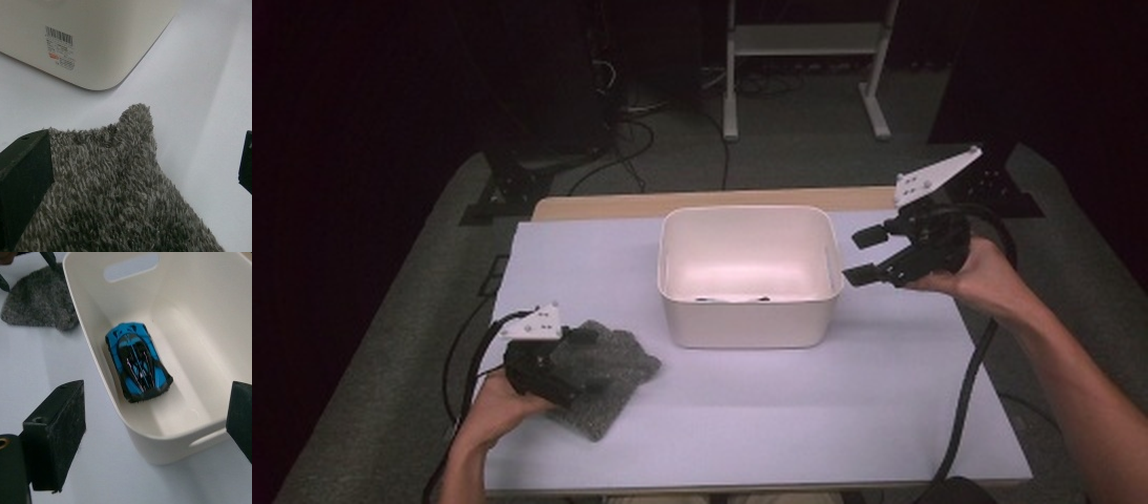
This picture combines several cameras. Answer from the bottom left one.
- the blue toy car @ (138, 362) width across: 6.4 centimetres
